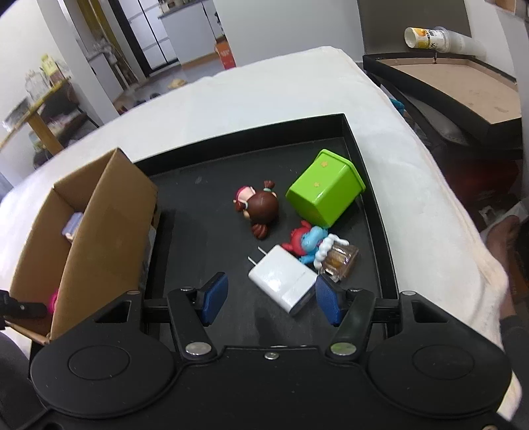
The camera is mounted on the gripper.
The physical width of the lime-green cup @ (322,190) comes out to 6.5 centimetres.
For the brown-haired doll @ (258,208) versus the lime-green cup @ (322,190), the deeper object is the brown-haired doll.
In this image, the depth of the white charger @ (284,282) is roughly 17.6 centimetres.
